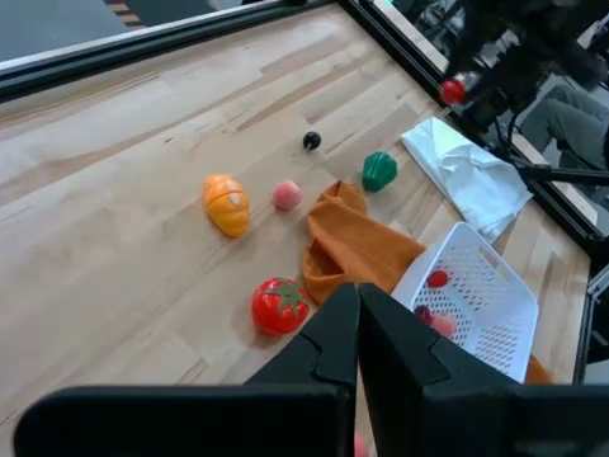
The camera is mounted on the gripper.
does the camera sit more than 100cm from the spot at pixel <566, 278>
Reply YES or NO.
NO

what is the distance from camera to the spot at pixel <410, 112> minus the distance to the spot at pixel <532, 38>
~39.1cm

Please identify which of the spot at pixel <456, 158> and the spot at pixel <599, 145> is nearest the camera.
the spot at pixel <456, 158>

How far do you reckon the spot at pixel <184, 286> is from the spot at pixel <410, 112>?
~53.6cm

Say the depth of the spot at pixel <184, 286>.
~39.4cm

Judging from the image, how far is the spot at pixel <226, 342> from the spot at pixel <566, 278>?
~64.2cm

